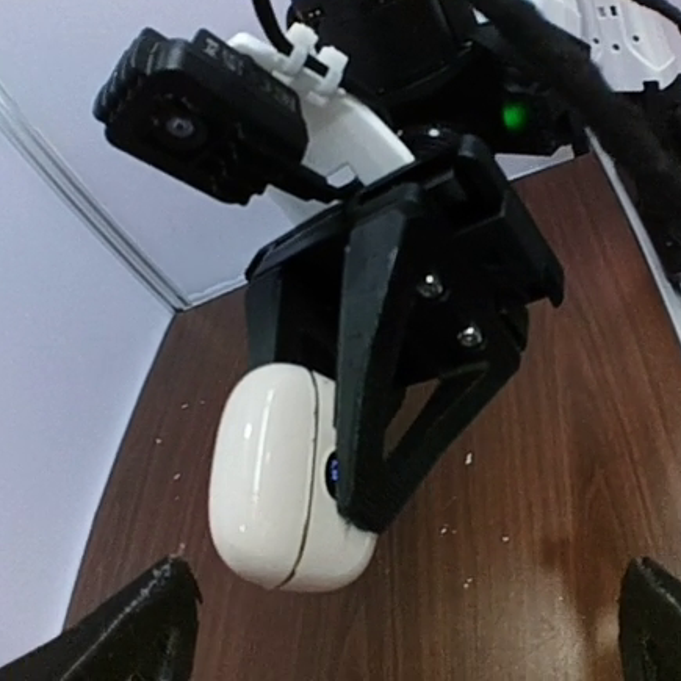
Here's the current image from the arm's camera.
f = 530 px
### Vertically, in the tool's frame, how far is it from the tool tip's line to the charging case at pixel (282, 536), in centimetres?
up by 0.5

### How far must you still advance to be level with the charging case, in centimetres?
1.0

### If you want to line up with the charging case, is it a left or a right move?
left

